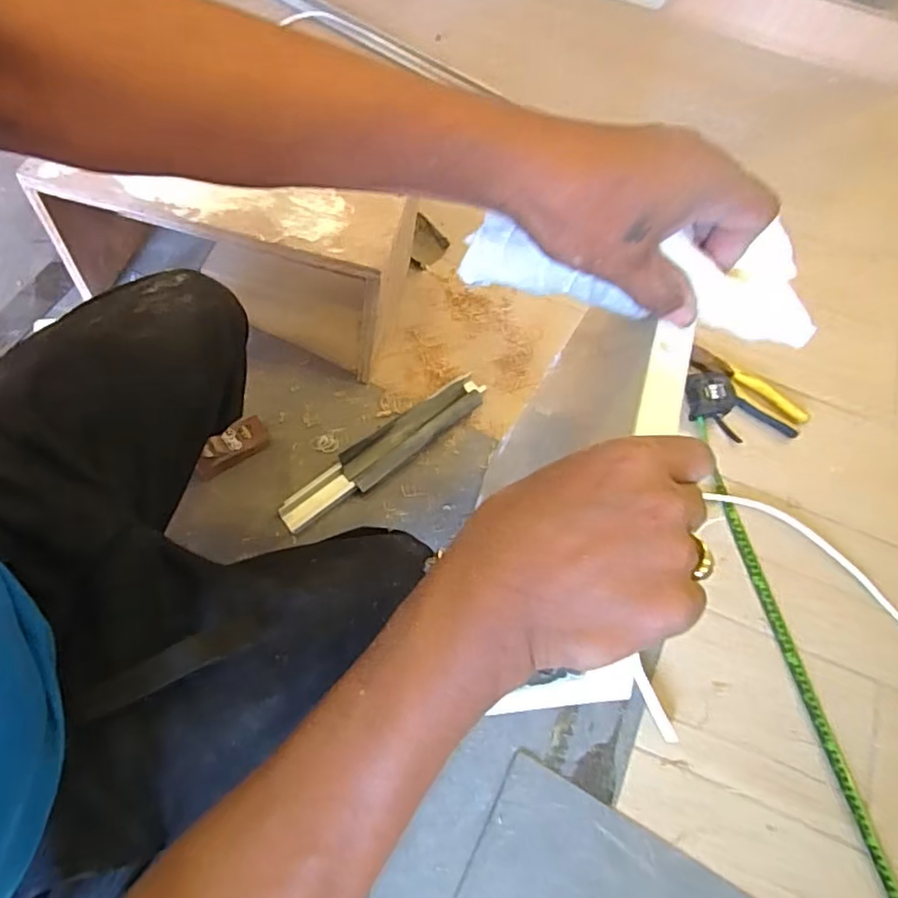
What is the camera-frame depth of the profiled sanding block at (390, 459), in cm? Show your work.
Opposite edges: (284, 527), (474, 384)
Actual span parallel to the image plane ≈ 33.2 cm
Apparent span = √((474 - 284)² + (527 - 384)²) = 238 px
Focal length ≈ 620 px
Distance from the camera = focal length × actual span / apparent span = 620 × 33.2 / 238 = 86.5 cm
